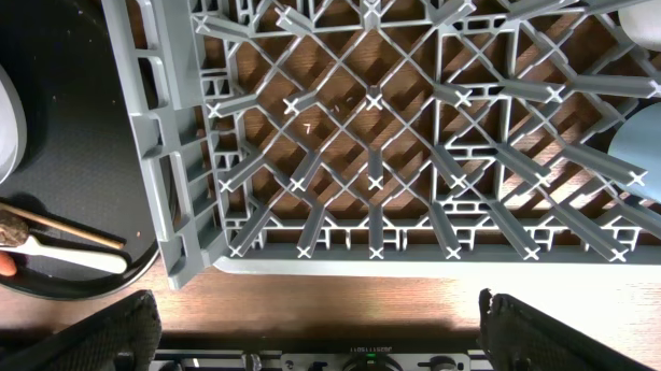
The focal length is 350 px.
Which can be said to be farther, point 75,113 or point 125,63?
point 75,113

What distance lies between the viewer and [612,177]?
23.5 cm

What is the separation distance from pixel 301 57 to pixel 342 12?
0.05 meters

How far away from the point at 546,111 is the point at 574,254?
0.14 m

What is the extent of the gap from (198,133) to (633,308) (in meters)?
0.45

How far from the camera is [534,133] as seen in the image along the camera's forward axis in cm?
29.9

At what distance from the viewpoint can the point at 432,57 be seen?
0.934ft

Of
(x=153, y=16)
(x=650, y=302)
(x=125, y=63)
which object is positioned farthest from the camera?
(x=650, y=302)

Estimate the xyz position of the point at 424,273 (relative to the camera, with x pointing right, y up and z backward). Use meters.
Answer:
(0.088, -0.083, -0.330)

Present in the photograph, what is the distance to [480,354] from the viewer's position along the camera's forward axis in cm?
36.2

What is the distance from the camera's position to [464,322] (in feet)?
1.23

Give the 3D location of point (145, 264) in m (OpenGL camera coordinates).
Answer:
(-0.203, -0.086, -0.377)

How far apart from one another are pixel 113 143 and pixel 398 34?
0.30 metres

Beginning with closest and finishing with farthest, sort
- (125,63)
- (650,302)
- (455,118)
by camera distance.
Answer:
(125,63) → (455,118) → (650,302)

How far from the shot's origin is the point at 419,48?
11.17 inches

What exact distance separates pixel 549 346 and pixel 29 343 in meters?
0.63

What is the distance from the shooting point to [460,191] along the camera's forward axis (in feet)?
1.00

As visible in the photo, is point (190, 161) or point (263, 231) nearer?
point (190, 161)

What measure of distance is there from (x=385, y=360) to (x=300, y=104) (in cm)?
27.8

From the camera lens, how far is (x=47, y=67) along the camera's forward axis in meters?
0.33

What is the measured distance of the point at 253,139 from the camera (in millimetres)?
329

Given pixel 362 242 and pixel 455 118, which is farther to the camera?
pixel 362 242

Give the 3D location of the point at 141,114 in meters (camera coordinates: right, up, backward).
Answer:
(-0.128, 0.048, -0.233)
